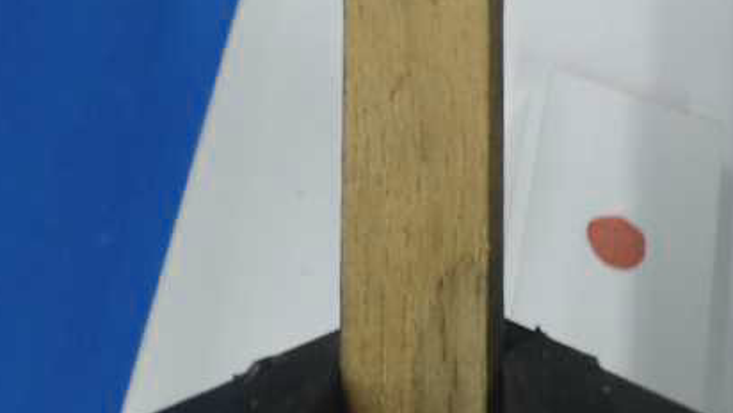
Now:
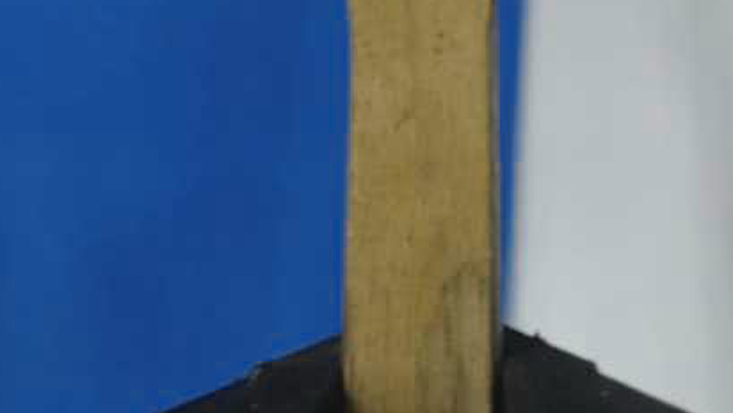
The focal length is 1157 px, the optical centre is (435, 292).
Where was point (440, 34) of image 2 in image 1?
moved
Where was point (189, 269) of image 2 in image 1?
out of view
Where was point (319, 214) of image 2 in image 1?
out of view
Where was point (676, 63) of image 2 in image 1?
hidden
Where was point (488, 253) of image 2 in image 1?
moved
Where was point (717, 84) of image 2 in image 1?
hidden
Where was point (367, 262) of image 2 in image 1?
moved
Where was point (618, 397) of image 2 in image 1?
on the gripper
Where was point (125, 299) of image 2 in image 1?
out of view
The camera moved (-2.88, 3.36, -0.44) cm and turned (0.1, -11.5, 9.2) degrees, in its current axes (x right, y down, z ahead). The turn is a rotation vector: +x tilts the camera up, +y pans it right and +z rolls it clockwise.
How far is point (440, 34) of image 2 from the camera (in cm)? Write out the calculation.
Match in image 1: it moved, so can't triangulate
Depth by eye ≈ 12.5 cm
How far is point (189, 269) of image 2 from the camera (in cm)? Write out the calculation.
Match in image 1: out of view, so can't triangulate
Depth by eye ≈ 28.8 cm
